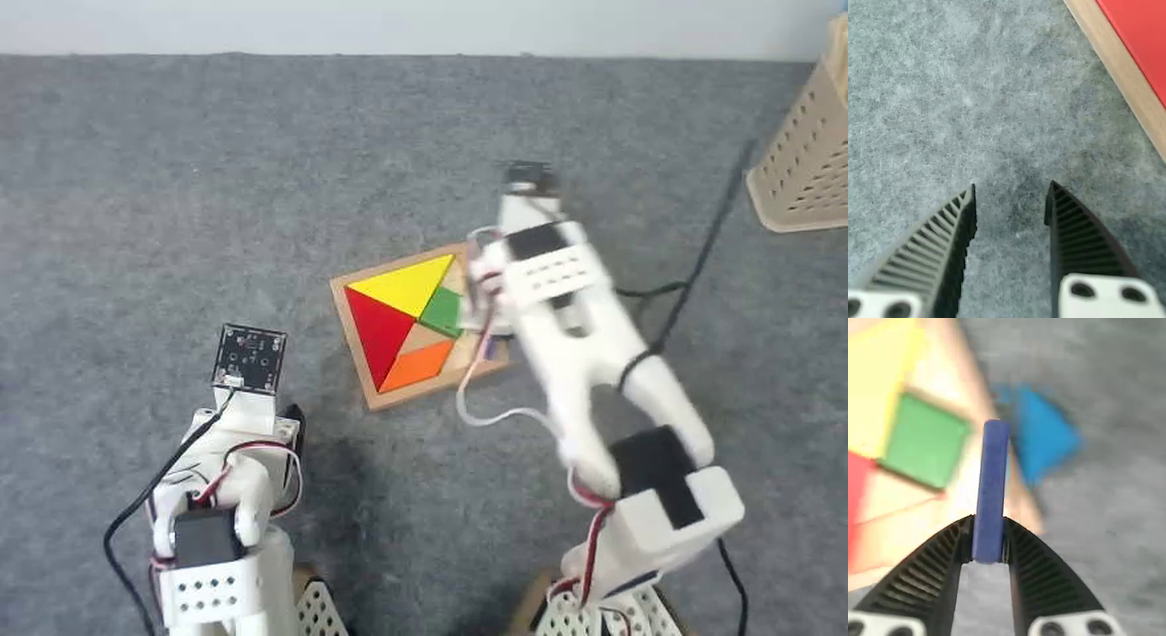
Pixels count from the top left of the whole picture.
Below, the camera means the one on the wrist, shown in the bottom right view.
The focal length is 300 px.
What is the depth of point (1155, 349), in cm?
12.8
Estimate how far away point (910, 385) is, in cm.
13.8
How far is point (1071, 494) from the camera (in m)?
0.15
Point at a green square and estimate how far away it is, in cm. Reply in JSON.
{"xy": [923, 440], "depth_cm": 14.3}
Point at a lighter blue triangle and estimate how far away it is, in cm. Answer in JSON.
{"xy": [1042, 437], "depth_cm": 14.2}
